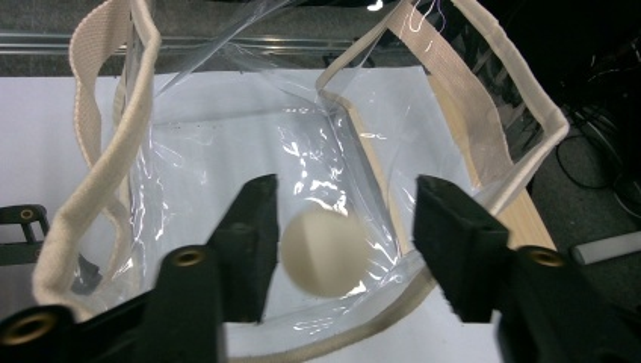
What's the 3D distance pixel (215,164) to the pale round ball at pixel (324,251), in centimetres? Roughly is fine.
14 centimetres or so.

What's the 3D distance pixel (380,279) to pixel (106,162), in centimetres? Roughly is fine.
27 centimetres or so.

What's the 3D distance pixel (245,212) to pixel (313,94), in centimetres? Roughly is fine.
31 centimetres or so.

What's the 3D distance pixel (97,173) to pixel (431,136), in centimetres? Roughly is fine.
38 centimetres or so.

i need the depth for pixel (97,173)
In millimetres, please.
About 90 millimetres from the camera.

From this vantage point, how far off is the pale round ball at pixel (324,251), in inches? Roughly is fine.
The camera is 12 inches from the pale round ball at pixel (324,251).

